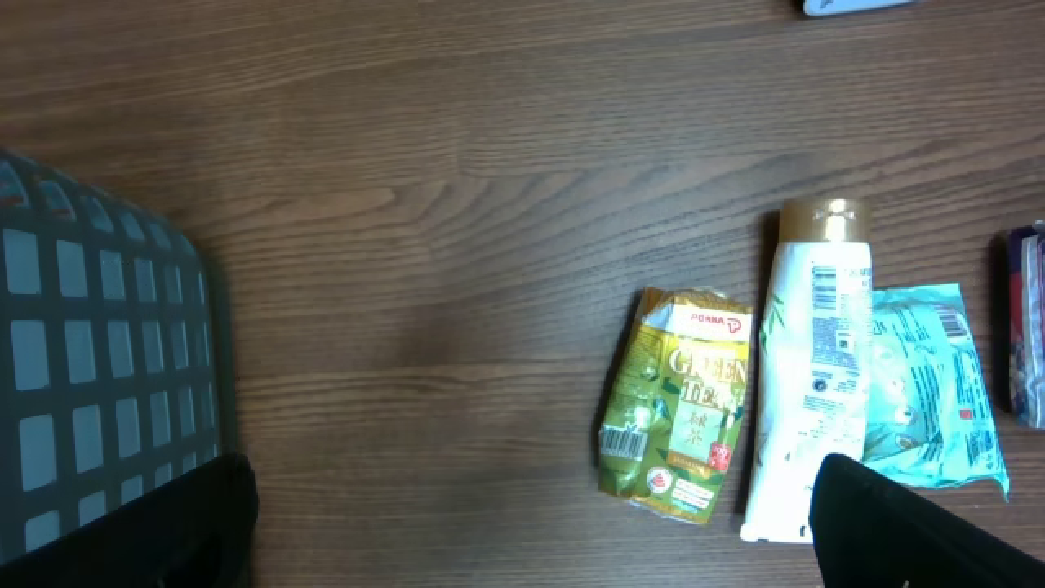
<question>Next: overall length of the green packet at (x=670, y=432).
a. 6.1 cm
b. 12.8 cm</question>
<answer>b</answer>
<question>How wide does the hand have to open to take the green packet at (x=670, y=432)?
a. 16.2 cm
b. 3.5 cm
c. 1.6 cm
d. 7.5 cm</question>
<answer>d</answer>
